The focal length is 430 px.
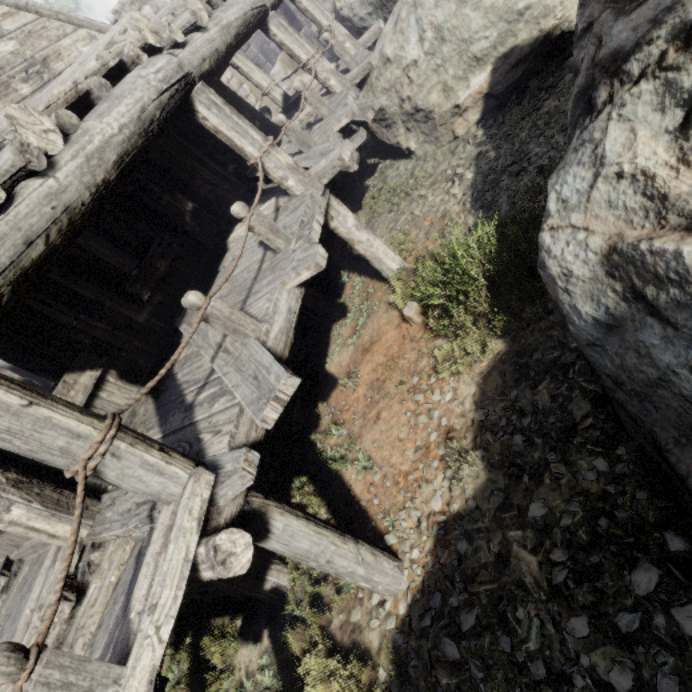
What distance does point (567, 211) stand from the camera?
3.14 meters

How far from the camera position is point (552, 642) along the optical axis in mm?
3157

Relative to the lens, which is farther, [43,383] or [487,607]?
[43,383]

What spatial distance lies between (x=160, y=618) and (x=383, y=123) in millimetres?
9328

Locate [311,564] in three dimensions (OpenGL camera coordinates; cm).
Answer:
(-31, -203, -394)

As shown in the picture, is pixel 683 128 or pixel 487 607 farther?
pixel 487 607

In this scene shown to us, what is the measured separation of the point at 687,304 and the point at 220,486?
3.32 meters

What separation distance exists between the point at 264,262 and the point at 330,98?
18.4ft

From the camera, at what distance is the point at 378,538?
4972 mm

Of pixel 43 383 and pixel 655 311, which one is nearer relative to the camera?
pixel 655 311

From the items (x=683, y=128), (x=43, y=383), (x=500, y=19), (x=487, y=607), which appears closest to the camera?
(x=683, y=128)

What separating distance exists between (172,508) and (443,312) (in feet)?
13.6

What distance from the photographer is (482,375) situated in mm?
4995

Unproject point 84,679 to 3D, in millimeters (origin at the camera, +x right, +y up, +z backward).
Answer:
(-1477, -1902, -2495)

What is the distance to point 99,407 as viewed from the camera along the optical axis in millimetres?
5354

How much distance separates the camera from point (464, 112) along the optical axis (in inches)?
311

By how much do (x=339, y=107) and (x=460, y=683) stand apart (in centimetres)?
863

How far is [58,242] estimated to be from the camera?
370 cm

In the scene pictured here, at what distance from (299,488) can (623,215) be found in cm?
523

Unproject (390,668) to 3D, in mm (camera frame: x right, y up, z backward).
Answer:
(441, -3145, -4064)

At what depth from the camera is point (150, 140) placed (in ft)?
15.7

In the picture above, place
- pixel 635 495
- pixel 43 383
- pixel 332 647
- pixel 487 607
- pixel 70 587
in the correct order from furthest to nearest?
pixel 43 383 > pixel 332 647 > pixel 70 587 > pixel 487 607 > pixel 635 495

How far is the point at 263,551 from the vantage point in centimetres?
576
